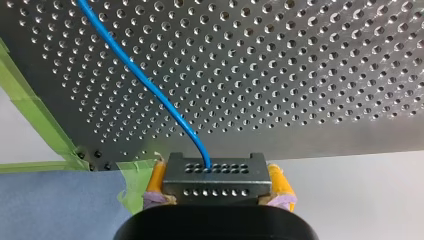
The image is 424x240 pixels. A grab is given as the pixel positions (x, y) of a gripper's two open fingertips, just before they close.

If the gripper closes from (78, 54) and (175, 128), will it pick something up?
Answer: No

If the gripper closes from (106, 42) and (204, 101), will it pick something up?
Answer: Yes

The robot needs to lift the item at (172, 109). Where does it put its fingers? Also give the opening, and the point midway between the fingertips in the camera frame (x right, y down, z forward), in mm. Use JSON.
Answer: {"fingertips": [[144, 89], [167, 43]], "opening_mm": 34, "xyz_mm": [-31, -32, 161]}

